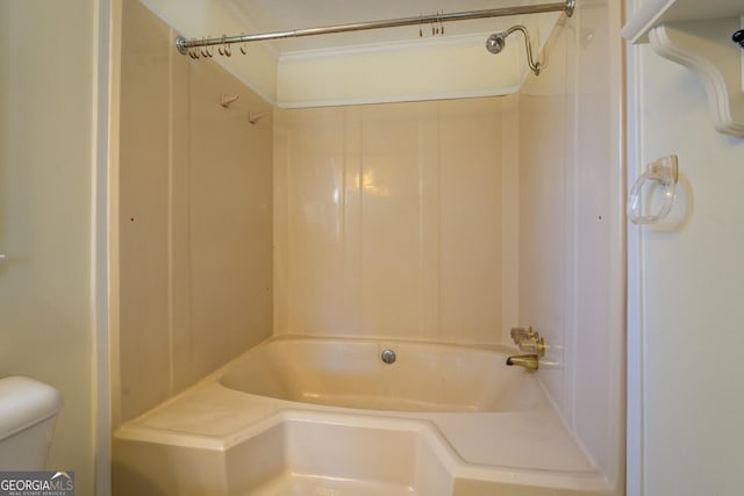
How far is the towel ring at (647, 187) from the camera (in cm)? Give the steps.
Opposite edges: (661, 157), (647, 224)
True span ≈ 12.4 cm
Apparent span = √((661 - 647)² + (224 - 157)²) = 68 px
Focal length ≈ 310 px
Depth = focal length · true span / apparent span = 310 · 12.4 / 68 = 56.5 cm
